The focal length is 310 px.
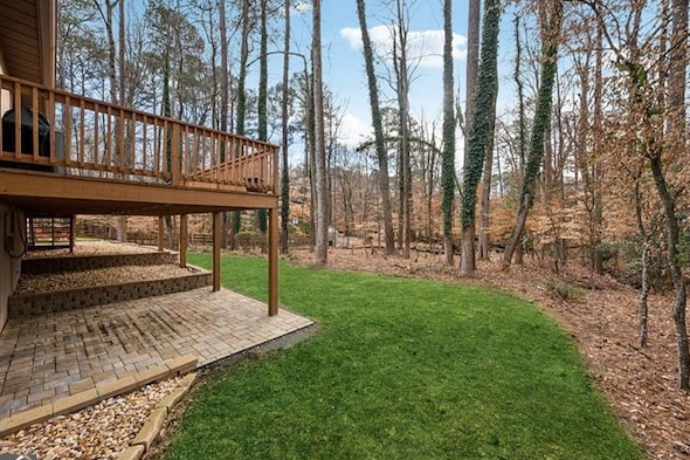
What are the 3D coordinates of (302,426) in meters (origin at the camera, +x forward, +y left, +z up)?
(2.44, 0.34, -1.54)

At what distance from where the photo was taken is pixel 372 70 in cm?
1200

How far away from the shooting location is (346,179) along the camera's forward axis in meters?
24.8

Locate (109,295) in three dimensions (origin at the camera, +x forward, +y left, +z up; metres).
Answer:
(5.33, 4.11, -1.14)

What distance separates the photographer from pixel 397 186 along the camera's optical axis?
2075cm

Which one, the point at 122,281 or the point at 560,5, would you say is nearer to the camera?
the point at 560,5

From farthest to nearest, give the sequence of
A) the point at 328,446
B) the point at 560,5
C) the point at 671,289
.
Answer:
the point at 671,289
the point at 560,5
the point at 328,446

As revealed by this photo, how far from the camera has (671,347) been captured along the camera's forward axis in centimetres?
441

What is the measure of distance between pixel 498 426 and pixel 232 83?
17476mm

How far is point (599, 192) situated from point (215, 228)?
861cm

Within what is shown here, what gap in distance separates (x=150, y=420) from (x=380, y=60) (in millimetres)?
13622

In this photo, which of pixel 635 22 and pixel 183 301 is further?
pixel 183 301

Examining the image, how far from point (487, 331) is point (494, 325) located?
32cm

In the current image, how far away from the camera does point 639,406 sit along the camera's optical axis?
119 inches

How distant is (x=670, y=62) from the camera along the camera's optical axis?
290cm

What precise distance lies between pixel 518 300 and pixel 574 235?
3.27 metres

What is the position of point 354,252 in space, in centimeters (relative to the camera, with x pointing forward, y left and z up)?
(1425, -44, -101)

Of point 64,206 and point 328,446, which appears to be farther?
point 64,206

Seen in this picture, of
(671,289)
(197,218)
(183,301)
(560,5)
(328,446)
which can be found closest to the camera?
(328,446)

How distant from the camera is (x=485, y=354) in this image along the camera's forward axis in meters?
3.82

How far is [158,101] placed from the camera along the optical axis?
15.5m

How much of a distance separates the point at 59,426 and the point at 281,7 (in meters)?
14.2

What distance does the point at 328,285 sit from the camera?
7.09 m
